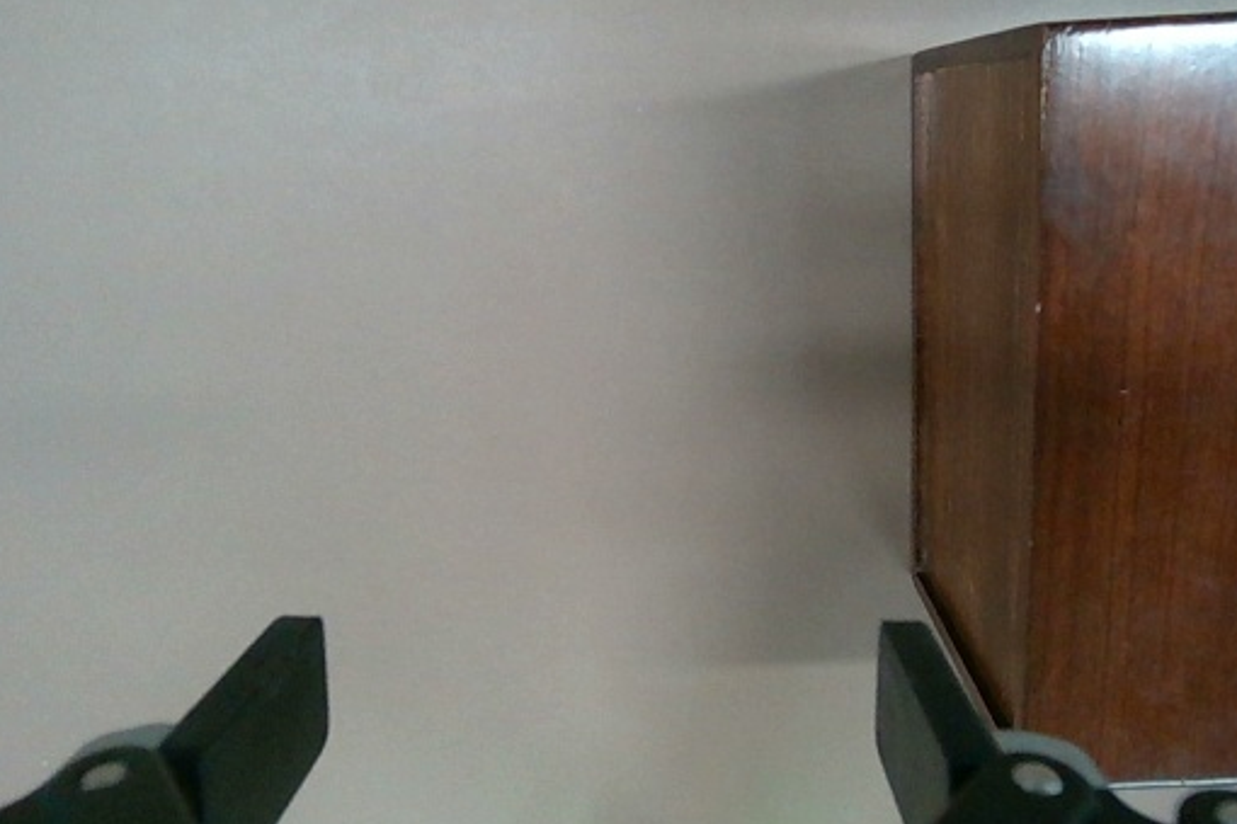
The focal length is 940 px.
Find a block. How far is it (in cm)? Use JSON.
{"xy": [1172, 209], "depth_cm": 37.6}
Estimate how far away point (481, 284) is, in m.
0.603
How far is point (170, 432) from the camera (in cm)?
62.8
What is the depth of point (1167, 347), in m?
0.387
